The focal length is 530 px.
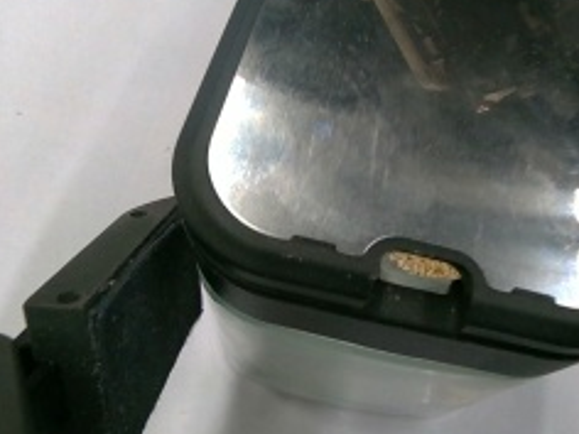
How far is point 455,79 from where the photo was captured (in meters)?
0.08

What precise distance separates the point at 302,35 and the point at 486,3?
0.03m

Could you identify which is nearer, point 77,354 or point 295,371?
point 77,354

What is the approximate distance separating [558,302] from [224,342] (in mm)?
95

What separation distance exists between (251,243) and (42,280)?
115mm

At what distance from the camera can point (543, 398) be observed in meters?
0.15

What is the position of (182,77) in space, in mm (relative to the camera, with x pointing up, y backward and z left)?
(49, -193, 37)

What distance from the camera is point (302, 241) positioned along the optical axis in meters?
0.07

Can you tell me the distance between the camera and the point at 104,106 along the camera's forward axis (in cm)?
18.6

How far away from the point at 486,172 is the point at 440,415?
3.62 inches

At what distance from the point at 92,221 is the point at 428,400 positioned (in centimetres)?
11.0

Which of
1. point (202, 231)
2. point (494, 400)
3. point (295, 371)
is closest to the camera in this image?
point (202, 231)

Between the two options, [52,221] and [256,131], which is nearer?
[256,131]

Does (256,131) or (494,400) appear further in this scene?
(494,400)

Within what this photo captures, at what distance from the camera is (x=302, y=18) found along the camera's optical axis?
0.262 ft

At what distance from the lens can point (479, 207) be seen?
0.07m

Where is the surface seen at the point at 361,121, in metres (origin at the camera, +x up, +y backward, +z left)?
(0.013, -0.073, -0.010)

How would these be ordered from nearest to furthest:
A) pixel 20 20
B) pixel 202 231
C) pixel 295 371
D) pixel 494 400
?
pixel 202 231 → pixel 295 371 → pixel 494 400 → pixel 20 20

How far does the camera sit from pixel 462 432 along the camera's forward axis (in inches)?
5.66

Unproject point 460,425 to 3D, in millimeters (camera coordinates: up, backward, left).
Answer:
(-59, -145, -48)

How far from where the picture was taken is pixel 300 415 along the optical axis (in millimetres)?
145

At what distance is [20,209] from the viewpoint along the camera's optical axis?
0.17m
